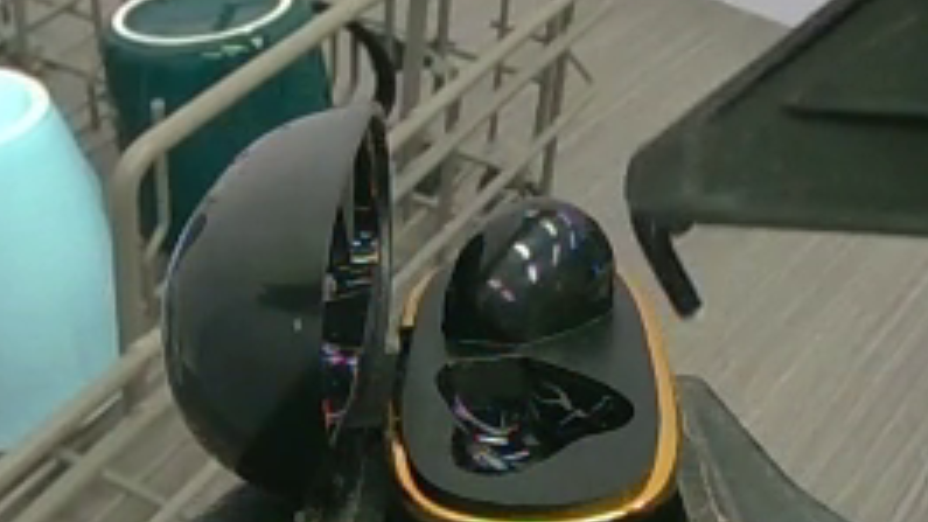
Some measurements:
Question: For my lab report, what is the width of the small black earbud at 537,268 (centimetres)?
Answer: 1.4

